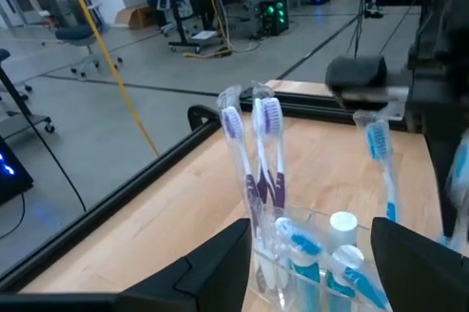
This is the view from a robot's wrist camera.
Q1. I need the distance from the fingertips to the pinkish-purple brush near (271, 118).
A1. 0.160 meters

